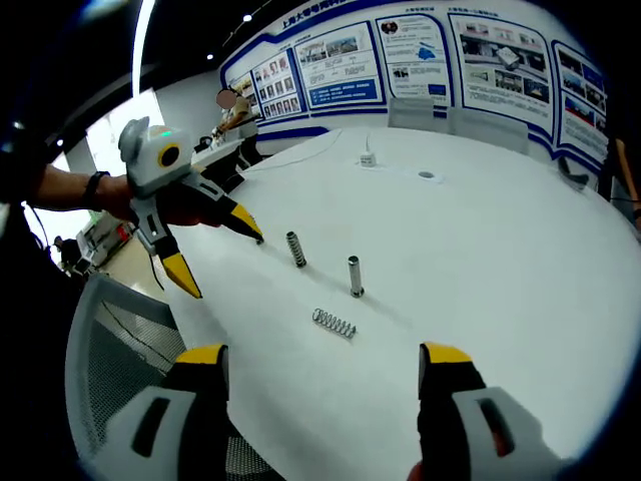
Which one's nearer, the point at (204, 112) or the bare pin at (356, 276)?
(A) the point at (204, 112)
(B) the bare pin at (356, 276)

B

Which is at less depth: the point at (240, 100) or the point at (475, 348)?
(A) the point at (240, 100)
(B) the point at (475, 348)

B

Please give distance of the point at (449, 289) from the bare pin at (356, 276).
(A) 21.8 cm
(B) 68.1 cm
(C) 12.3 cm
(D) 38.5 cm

C

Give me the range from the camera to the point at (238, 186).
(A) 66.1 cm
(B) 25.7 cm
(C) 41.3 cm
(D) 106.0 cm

A

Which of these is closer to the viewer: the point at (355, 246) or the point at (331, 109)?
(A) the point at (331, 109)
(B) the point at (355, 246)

B

